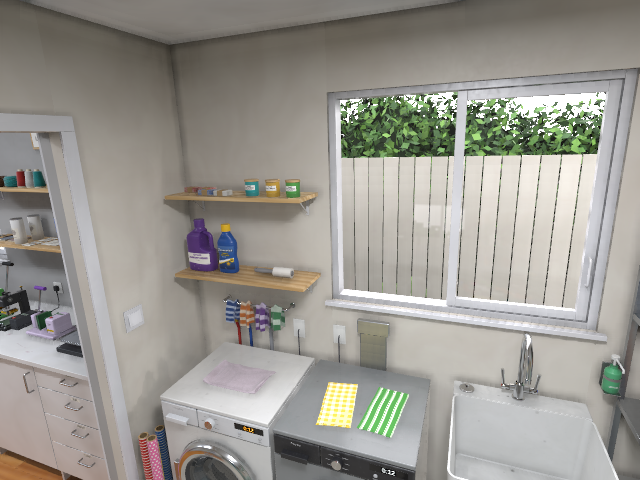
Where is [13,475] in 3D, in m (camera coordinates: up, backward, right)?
(-1.523, -2.488, -1.982)

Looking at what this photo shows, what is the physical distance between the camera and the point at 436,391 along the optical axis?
1.981 metres

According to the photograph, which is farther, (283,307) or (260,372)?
(283,307)

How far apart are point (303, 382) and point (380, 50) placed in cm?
165.2

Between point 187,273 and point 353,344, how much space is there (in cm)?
98.7

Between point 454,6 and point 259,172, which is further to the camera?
point 259,172

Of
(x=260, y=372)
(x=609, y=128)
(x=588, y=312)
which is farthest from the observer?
(x=260, y=372)

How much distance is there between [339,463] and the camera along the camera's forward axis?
152.5 cm

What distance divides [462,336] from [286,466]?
3.278 ft

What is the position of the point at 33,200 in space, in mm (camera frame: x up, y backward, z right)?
(282, -2743, -2043)

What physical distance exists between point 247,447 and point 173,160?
1.510m

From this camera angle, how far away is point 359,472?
152.6cm

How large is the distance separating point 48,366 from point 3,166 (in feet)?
5.237

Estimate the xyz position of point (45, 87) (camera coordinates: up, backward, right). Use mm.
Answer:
(582, -1468, -1048)

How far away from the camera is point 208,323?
2432mm

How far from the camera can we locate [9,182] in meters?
2.506

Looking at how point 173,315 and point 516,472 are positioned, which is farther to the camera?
point 173,315

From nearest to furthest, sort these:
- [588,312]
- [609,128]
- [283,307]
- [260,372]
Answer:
1. [609,128]
2. [588,312]
3. [260,372]
4. [283,307]

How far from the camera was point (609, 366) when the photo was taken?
64.01 inches

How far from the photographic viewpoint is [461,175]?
1713mm

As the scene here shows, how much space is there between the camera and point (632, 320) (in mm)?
1559

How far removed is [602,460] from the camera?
4.808 ft

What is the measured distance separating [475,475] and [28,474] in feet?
8.977
